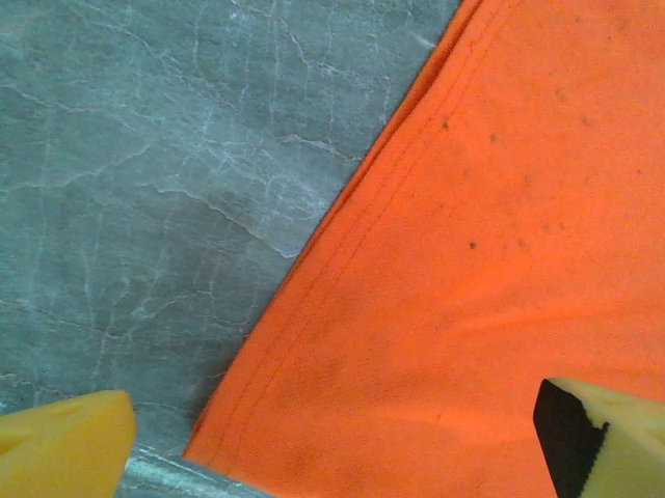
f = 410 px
Which of the spot at x=19, y=366 or the spot at x=541, y=161 is the shorter distance from the camera?
The spot at x=19, y=366 is nearer the lens.
Let me know the depth of the spot at x=329, y=347. Round it.
0.16 m from the camera.
Depth reading at the spot at x=613, y=102? Round it.
I'd estimate 0.19 m.
The spot at x=77, y=383 is how far from the camera? Round it.
It's about 0.14 m away.
